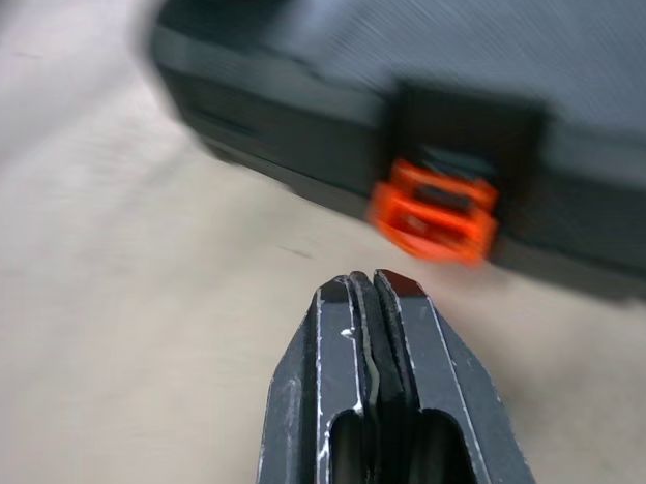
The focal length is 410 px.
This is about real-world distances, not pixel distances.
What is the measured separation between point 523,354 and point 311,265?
0.07 m

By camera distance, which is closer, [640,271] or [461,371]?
[461,371]

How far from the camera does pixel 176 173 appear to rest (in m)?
0.18

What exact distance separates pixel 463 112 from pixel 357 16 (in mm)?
44

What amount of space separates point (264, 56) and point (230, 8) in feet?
0.10

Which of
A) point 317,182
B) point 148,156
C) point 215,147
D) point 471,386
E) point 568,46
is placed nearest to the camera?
point 471,386

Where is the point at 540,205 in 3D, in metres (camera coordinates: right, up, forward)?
(0.049, 0.008, 0.092)

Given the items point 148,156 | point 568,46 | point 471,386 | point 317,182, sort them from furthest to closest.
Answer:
point 148,156, point 317,182, point 568,46, point 471,386

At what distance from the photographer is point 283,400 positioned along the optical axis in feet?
0.20

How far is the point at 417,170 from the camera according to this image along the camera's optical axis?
10.8cm

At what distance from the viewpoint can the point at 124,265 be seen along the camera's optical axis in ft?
0.53

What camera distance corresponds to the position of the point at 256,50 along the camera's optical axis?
0.373ft

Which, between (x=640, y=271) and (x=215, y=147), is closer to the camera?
(x=640, y=271)

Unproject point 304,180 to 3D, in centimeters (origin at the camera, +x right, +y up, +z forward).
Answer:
(-0.6, 2.0, 13.4)

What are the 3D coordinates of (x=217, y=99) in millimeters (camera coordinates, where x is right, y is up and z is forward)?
(-32, 43, 124)

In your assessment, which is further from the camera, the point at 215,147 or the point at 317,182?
the point at 215,147

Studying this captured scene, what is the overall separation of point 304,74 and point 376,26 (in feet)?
0.08

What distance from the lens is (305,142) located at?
0.12 metres

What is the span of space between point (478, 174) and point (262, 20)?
0.08 metres

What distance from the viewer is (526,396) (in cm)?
10.8

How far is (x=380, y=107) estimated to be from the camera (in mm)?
97

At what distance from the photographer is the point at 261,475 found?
53 mm
